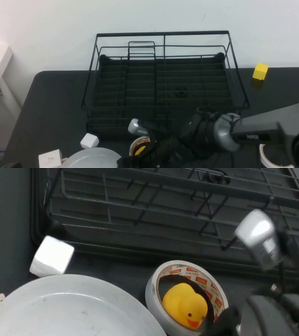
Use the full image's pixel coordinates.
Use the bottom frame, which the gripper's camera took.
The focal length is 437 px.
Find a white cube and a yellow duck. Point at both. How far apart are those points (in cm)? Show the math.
White cube: pixel (52, 257), depth ≈ 44.3 cm
Yellow duck: pixel (187, 304), depth ≈ 47.0 cm
Gap across the image ≈ 15.2 cm
Depth gap = 47.0 - 44.3 = 2.7 cm
Straight-line distance = √(gap across the image² + depth gap²) = √(15.2² + 2.7²) = 15.4 cm
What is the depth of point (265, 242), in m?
0.352
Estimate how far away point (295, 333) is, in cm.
8.9
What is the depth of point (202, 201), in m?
0.624
